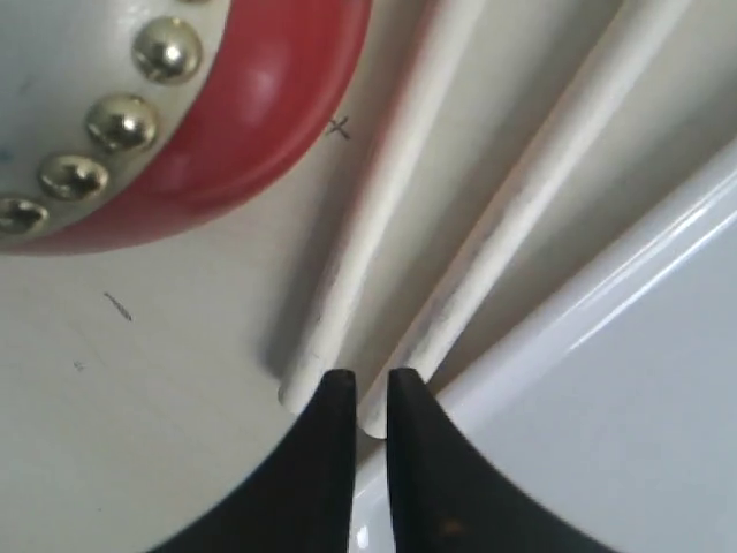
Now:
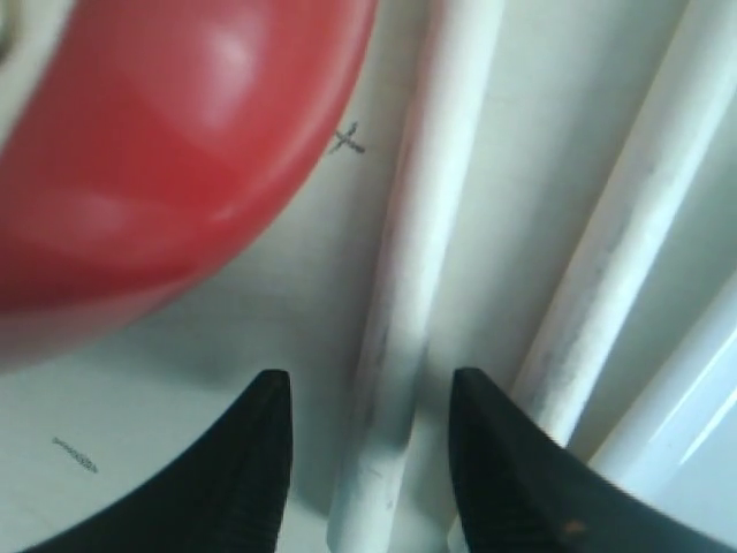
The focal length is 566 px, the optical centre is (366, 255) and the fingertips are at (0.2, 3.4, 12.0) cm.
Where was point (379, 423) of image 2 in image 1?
[325, 325]
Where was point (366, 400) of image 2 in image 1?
[318, 308]
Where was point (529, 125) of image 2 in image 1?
[462, 144]
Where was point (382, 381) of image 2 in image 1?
[331, 299]
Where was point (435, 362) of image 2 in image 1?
[369, 290]
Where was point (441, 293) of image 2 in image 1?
[381, 246]
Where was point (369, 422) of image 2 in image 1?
[318, 322]
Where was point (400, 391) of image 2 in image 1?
[342, 308]
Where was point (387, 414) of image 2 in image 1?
[331, 321]
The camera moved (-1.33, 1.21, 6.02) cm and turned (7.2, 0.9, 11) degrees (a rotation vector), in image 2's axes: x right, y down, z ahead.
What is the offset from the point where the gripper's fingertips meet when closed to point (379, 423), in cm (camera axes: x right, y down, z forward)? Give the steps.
Same point in image 1: (325, 325)
Lens distortion: small
Corrected for the turn = (325, 325) rotated by (-7.2, -0.9, -11) degrees = (336, 406)
Parallax in x = 336 - 379 = -43 px
Pixels from centre = 336 - 366 = -30 px
Depth = (focal length * move right - pixels from centre * move ahead) / parallax = (566 * (-1.33) - (-30) * 6.02) / (-43) = (-752.78 - (-180.6)) / (-43) = -572.18 / (-43) = 13.3 cm
Right of the camera = (x - centre x) * depth / focal length = (379 - 366) * 13.3 / 566 = 0.3 cm
Down from the camera = (y - centre y) * depth / focal length = (423 - 255) * 13.3 / 566 = 3.9 cm
From the fingertips = (right, down, depth) - fingertips = (0.3, 3.9, 13.3) - (0.2, 3.4, 12.0) = (0.1, 0.5, 1.3) cm
Between the fingers? maybe
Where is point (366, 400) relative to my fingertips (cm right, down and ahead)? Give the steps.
Same point in image 1: (318, 308)
Lens distortion: small
Corrected for the turn = (318, 308) rotated by (-7.2, -0.9, -11) degrees = (326, 390)
Parallax in x = 326 - 366 = -40 px
Pixels from centre = 326 - 366 = -40 px
Depth = (focal length * move right - pixels from centre * move ahead) / parallax = (566 * (-1.33) - (-40) * 6.02) / (-40) = (-752.78 - (-240.8)) / (-40) = -511.98 / (-40) = 12.8 cm
Right of the camera = (x - centre x) * depth / focal length = (366 - 366) * 12.8 / 566 = 0.0 cm
Down from the camera = (y - centre y) * depth / focal length = (400 - 255) * 12.8 / 566 = 3.3 cm
From the fingertips = (right, down, depth) - fingertips = (0.0, 3.3, 12.8) - (0.2, 3.4, 12.0) = (-0.2, -0.1, 0.8) cm
Between the fingers? maybe
